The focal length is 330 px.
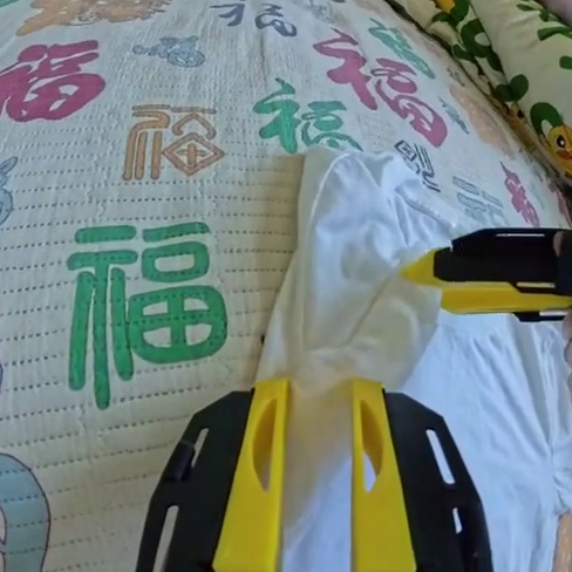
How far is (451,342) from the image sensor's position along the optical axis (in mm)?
247

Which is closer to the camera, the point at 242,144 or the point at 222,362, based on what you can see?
the point at 222,362

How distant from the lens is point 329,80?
32.7cm

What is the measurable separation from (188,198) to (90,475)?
166mm

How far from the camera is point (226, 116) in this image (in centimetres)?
24.6

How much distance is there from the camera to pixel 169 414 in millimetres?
152

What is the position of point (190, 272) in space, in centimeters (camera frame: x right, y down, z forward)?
(-5.4, -0.9, 18.7)

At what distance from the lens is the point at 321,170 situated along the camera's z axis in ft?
0.78

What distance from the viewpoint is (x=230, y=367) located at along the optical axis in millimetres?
173

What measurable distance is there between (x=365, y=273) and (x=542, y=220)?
50.4 centimetres

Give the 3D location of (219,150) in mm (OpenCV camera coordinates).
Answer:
(-48, -98, 230)

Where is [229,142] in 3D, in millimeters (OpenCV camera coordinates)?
(-42, -107, 236)

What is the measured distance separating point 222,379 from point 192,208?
107mm

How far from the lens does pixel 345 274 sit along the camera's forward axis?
0.723ft

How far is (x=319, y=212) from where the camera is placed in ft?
0.73

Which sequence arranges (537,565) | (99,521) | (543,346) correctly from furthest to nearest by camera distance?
(543,346) → (537,565) → (99,521)

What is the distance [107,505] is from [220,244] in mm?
156

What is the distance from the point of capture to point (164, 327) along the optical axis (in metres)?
0.17

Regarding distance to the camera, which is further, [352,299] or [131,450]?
[352,299]

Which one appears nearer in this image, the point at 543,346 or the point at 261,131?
the point at 261,131

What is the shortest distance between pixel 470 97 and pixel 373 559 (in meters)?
0.77

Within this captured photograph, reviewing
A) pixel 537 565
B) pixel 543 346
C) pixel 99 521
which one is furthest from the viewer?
pixel 543 346

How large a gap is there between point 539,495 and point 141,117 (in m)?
0.51
